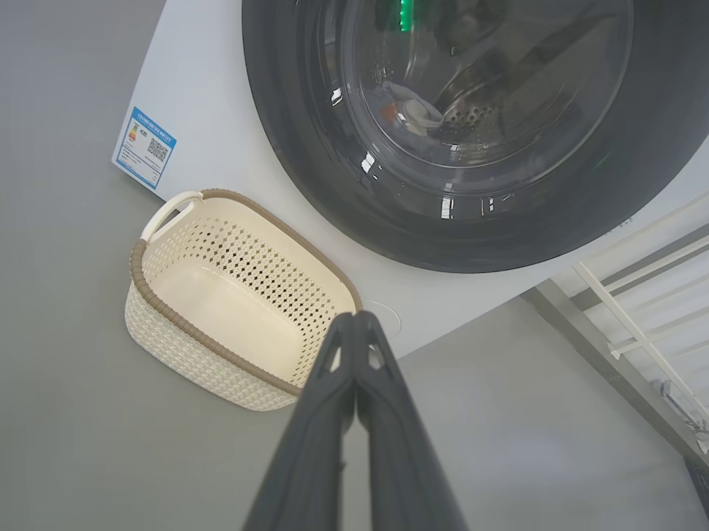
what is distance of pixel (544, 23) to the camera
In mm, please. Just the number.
340
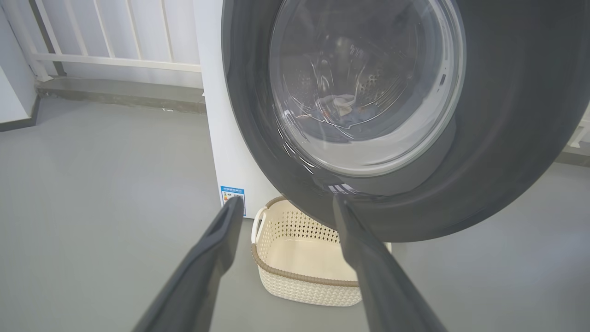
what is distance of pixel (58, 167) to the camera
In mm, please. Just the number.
788
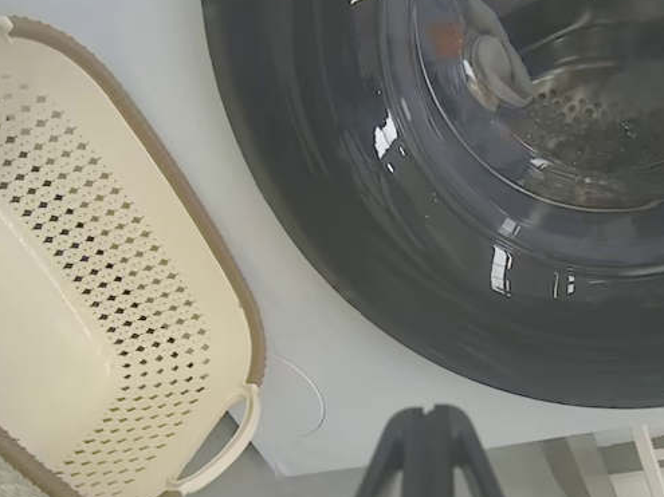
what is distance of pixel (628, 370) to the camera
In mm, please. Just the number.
411
